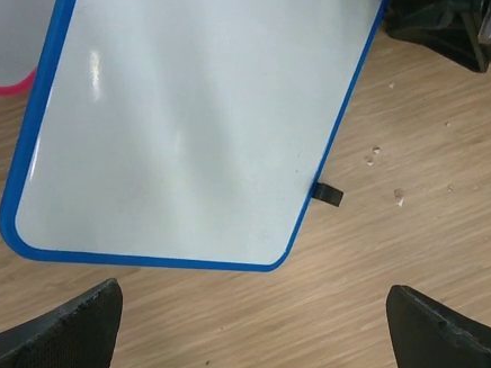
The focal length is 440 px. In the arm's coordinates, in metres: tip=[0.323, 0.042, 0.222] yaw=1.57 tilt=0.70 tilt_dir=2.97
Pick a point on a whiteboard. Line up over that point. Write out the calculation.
Whiteboard: pixel (193, 86)
Where the gripper would land: (222, 209)
Offset right in the picture ≈ -0.020 m
Offset up in the picture ≈ 0.080 m
Picture right, in the arm's axes = (cos(yaw), sin(yaw)) = (cos(1.57), sin(1.57)) = (0.001, 1.000)
Picture up, in the arm's axes = (-sin(yaw), cos(yaw)) = (-1.000, 0.001)
Move = offset right × picture right + offset up × picture up = -0.020 × (0.001, 1.000) + 0.080 × (-1.000, 0.001) = (-0.080, -0.020) m
Goal = tip + move = (0.323, 0.042) + (-0.080, -0.020) = (0.243, 0.022) m
Length of the move = √((-0.080)² + (-0.020)²) = 0.082 m
Lined up already (within 0.02 m)? 0.082 ≥ 0.02, so no
